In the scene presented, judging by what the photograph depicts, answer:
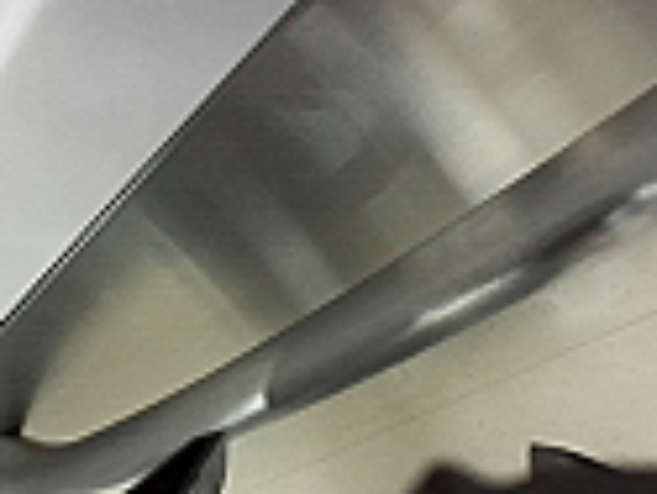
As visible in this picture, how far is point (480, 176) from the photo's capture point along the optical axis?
0.416ft

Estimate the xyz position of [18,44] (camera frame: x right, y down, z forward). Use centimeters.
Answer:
(-5.2, -3.4, 7.7)

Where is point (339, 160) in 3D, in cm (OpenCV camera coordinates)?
(0.2, -2.1, 11.5)

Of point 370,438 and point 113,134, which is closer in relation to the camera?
point 113,134

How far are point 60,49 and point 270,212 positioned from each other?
0.196 ft

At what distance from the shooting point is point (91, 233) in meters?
0.109

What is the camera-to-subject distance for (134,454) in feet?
0.525

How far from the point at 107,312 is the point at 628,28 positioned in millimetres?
149

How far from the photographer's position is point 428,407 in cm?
85.4

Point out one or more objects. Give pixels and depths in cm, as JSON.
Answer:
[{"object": "bar handle", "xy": [423, 307], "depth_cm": 12.0}]

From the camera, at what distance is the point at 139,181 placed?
10.2 centimetres

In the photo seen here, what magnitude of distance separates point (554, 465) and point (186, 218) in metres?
0.098

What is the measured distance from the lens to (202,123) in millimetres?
95

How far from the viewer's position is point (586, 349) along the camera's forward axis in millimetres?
768

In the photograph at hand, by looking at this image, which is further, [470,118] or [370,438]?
[370,438]

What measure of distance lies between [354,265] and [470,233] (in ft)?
0.125

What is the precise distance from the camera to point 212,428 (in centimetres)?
14.6

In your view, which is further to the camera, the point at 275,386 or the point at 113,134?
the point at 275,386
